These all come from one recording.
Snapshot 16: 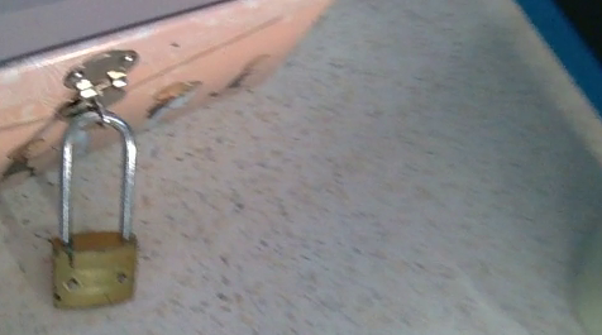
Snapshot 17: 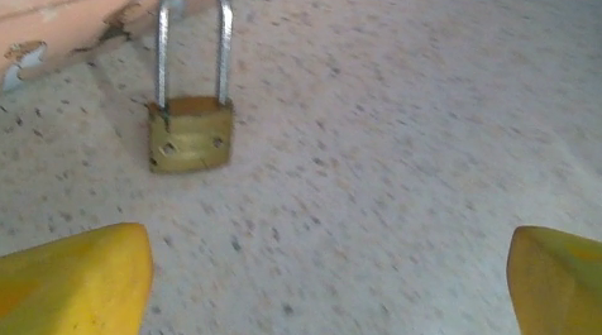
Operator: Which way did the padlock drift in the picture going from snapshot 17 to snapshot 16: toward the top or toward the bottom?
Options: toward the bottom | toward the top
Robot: toward the bottom
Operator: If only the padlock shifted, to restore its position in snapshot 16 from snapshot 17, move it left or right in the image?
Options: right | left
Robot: left
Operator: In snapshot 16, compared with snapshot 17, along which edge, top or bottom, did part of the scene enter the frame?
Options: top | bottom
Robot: top
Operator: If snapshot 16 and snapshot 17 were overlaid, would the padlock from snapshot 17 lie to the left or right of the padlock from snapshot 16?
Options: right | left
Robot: right
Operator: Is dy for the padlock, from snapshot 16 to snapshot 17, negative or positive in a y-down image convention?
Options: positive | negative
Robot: negative
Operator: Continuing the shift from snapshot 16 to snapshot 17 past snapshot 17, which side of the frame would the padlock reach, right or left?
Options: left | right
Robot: right
